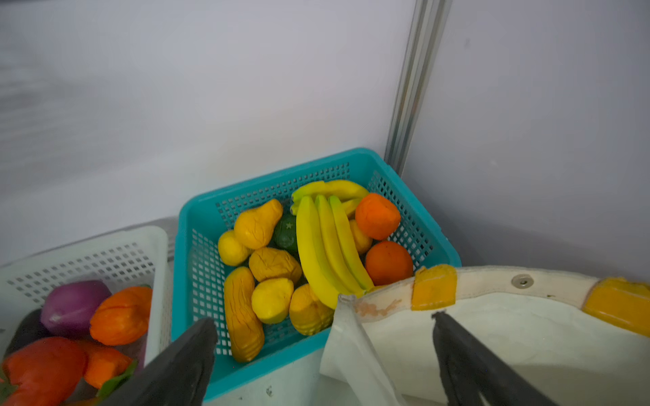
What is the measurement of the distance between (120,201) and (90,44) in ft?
0.644

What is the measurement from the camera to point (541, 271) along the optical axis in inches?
7.38

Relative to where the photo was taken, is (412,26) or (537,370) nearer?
(537,370)

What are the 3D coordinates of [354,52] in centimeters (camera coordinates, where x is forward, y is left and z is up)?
(31.3, -4.6, 18.6)

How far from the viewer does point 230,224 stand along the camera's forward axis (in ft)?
1.358

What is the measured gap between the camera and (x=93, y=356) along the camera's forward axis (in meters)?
0.293

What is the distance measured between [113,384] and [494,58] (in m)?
0.556

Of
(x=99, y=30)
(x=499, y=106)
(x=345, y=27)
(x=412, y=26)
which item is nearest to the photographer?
(x=99, y=30)

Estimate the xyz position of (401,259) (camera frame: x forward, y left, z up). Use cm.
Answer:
(33.4, -11.8, -8.7)

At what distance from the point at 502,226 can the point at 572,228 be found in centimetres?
7.4

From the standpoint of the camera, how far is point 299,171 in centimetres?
40.5

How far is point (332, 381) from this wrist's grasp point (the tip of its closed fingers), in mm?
279

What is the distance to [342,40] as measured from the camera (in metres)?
0.296

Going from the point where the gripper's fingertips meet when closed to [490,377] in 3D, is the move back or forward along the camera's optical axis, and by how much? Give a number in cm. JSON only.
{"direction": "back", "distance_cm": 3.1}

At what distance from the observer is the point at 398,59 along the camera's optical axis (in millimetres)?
347

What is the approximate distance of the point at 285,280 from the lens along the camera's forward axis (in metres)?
0.331

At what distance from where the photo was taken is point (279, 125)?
0.347 metres

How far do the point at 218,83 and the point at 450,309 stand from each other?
13.05 inches

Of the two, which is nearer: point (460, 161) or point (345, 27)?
point (345, 27)

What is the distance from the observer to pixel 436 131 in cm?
36.3

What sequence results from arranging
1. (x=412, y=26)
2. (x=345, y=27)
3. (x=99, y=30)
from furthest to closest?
(x=412, y=26) > (x=345, y=27) > (x=99, y=30)

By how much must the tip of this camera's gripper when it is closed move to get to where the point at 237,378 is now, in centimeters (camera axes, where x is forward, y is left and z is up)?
(13.0, 8.1, -11.9)

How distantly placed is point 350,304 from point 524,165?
255 mm

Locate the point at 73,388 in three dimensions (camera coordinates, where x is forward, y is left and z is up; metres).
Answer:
(0.273, 0.298, -0.217)

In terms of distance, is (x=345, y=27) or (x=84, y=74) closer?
(x=84, y=74)

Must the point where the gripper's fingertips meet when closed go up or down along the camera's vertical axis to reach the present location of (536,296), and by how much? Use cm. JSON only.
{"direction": "down", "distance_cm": 3.0}

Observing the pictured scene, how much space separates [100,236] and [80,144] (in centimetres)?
15.9
